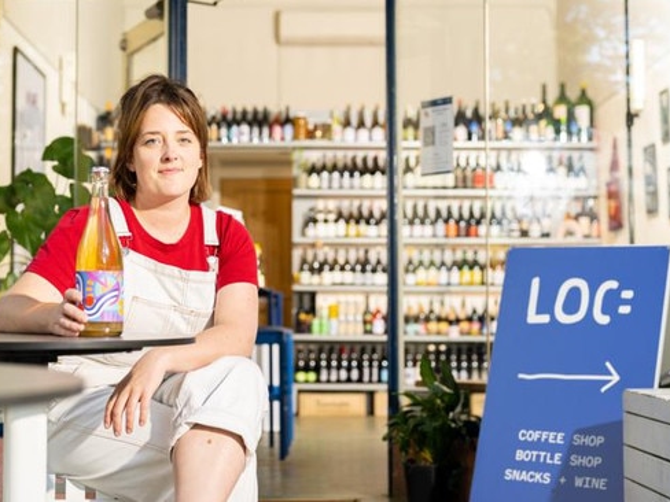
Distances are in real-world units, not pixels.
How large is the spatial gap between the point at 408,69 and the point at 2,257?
1.93 metres

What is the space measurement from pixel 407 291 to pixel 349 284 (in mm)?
2947

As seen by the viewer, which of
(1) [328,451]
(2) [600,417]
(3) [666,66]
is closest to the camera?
(2) [600,417]

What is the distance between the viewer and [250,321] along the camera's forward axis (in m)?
2.48

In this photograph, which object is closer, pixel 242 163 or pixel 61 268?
pixel 61 268

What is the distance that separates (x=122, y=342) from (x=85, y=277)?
0.26 metres

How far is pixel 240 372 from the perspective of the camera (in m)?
2.20

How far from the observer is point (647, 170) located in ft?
17.0

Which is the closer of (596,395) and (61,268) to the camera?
(61,268)

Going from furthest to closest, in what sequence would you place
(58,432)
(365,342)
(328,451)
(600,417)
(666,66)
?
(365,342), (328,451), (666,66), (600,417), (58,432)

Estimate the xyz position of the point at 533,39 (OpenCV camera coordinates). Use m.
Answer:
(0.90, -0.96, 5.78)

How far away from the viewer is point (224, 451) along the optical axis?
2077 mm

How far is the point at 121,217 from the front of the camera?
252 centimetres

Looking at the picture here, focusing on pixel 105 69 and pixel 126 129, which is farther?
pixel 105 69

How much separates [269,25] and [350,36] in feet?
2.41

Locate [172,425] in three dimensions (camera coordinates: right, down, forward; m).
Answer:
(-0.29, 0.31, 2.22)

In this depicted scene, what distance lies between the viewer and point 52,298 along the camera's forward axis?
247 cm

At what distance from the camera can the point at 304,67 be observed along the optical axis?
36.8ft

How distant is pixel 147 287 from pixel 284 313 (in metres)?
9.06

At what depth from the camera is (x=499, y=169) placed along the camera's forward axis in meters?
5.59

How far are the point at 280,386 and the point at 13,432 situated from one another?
16.3 feet

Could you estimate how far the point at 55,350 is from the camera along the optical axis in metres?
1.96

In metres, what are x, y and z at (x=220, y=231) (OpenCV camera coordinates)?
(-0.24, -0.04, 2.61)
